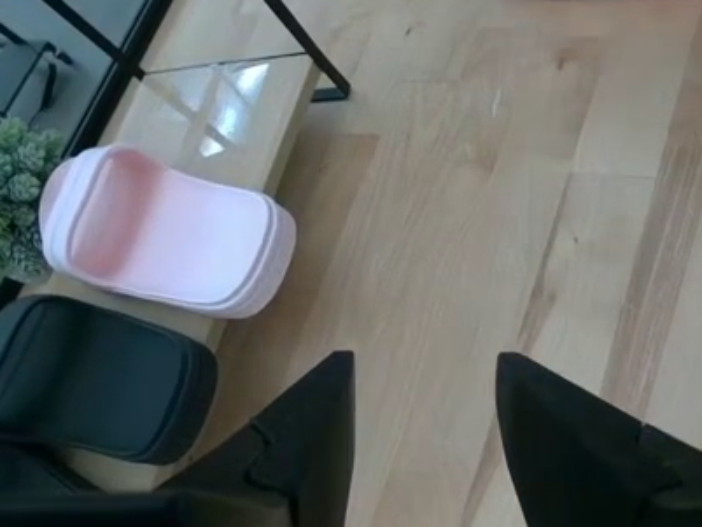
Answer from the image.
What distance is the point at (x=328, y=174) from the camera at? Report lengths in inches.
16.7 inches.
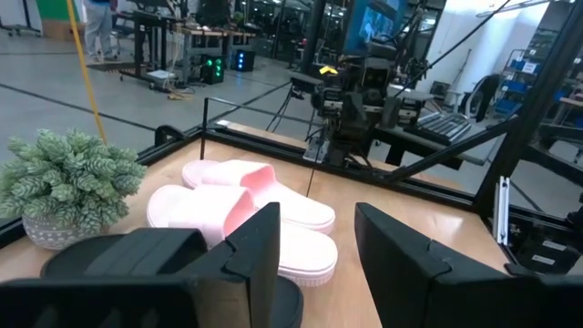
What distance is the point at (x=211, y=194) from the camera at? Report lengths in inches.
14.0 inches.
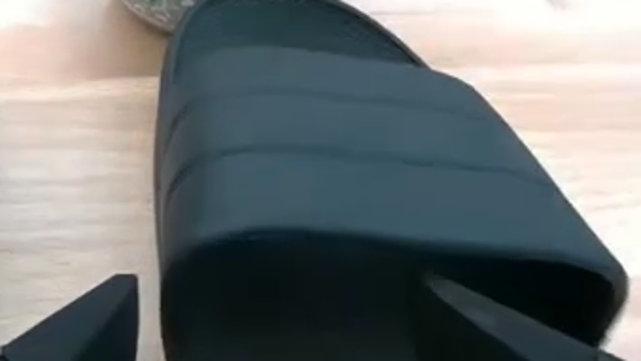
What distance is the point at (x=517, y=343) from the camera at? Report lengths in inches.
3.2 inches.
